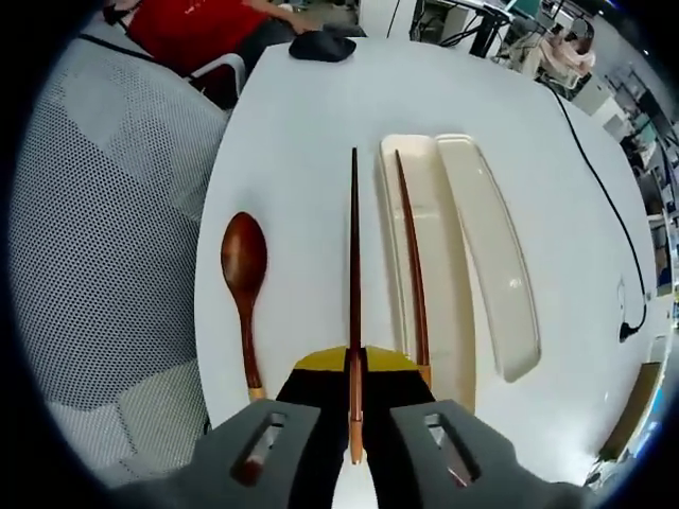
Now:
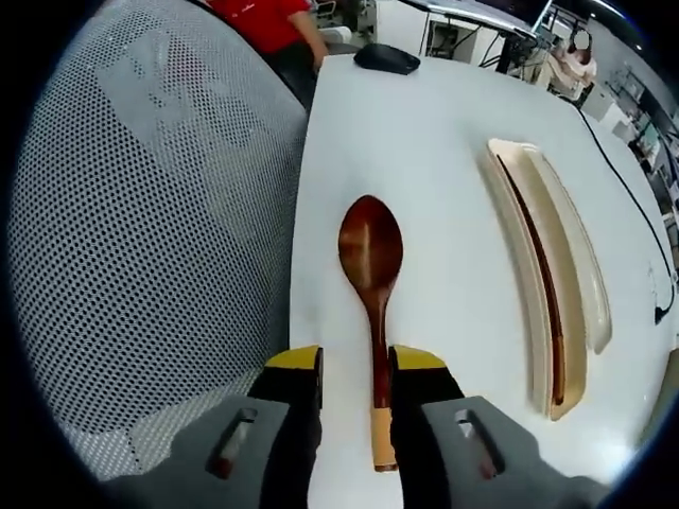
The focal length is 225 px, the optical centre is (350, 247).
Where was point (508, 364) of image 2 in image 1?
hidden
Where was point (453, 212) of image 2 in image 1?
[327, 220]
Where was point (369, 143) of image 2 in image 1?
[267, 150]
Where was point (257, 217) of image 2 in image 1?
[174, 229]
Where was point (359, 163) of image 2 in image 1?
[252, 173]
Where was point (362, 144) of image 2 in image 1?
[260, 152]
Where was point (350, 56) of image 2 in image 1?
[286, 46]
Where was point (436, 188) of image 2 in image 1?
[316, 194]
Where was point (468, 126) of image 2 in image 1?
[382, 118]
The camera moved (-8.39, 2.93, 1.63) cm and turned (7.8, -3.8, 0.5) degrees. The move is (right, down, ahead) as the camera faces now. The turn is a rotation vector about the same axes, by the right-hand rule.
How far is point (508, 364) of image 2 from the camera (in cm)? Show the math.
Match in image 1: hidden, so can't triangulate
Estimated depth ≈ 11.0 cm
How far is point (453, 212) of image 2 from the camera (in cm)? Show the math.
Match in image 1: (327, 220)
Lens distortion: too large to triangulate
Estimated depth ≈ 15.6 cm
